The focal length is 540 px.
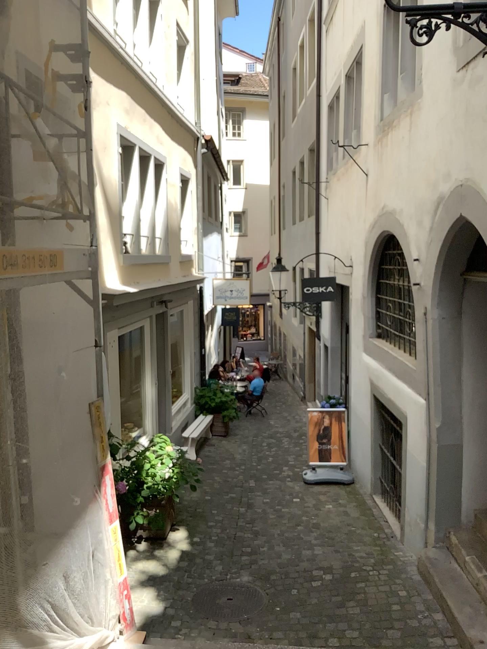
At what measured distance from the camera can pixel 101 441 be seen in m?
4.04

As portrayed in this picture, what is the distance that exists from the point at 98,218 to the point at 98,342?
910mm

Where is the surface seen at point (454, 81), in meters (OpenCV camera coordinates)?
(1.65, -1.91, 4.24)

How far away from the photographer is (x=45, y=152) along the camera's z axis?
9.48 feet

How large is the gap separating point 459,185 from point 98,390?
3.24m

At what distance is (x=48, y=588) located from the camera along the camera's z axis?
9.41ft

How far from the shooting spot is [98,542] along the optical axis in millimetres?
3742

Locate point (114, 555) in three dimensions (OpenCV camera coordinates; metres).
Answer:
(-1.00, 1.79, 4.14)

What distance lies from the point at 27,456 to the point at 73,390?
2.70 ft

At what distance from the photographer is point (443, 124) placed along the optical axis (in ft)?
14.7

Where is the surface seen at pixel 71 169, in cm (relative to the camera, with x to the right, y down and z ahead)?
(-104, -92, 322)

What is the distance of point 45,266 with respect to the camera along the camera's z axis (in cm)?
288

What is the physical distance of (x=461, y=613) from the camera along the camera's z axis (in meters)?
4.24

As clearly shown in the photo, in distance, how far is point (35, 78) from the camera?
9.19 feet

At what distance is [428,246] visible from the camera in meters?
4.77

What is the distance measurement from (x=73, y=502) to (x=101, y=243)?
180cm
